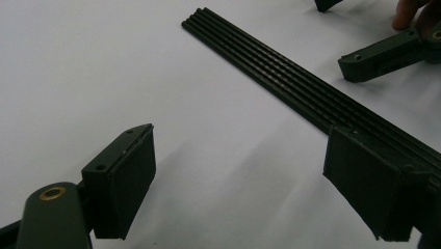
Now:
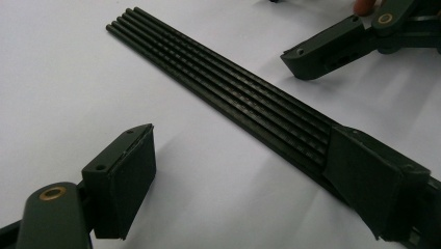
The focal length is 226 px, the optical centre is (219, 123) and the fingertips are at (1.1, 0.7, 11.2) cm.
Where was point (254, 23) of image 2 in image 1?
[306, 29]
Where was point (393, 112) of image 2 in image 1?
[431, 115]
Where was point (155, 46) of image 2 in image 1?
[226, 43]
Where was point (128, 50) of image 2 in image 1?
[202, 44]
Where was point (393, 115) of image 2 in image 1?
[431, 117]
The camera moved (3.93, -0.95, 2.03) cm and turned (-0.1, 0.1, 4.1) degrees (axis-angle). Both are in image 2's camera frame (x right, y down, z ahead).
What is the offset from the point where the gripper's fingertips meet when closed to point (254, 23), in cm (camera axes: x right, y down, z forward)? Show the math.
Same point in image 1: (306, 29)
Lens distortion: small
With the camera's turn undone = (306, 29) rotated by (0.1, -0.1, -4.1) degrees = (299, 23)
Disparity in x = 299 − 254 = 45 px
Pixels from centre = 299 − 219 = 80 px
Depth = (focal length × move right − pixels from centre × move ahead) / disparity = (226 × 3.93 − 80 × 2.03) / 45 = (888.18 − 162.4) / 45 = 725.78 / 45 = 16.1 cm
Right of the camera = (x − centre x) × depth / focal length = (254 − 219) × 16.1 / 226 = 2.5 cm
Down from the camera = (y − centre y) × depth / focal length = (23 − 123) × 16.1 / 226 = -7.1 cm
Offset = (right, down, depth) − fingertips = (2.5, -7.1, 16.1) − (1.1, 0.7, 11.2) = (1.4, -7.8, 4.9) cm
Would closing now pinch that exact spot? no
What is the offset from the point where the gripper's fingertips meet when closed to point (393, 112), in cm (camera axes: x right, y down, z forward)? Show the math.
Same point in image 1: (431, 115)
Lens distortion: small
With the camera's turn undone = (431, 115) rotated by (0.1, -0.1, -4.1) degrees = (429, 100)
Disparity in x = 429 − 393 = 36 px
Pixels from centre = 429 − 219 = 210 px
Depth = (focal length × move right − pixels from centre × move ahead) / disparity = (226 × 3.93 − 210 × 2.03) / 36 = (888.18 − 426.3) / 36 = 461.88 / 36 = 12.8 cm
Right of the camera ≈ 10.0 cm
Down from the camera ≈ -0.7 cm
Offset = (right, down, depth) − fingertips = (10.0, -0.7, 12.8) − (1.1, 0.7, 11.2) = (8.9, -1.4, 1.6) cm
Would closing now pinch that exact spot? no
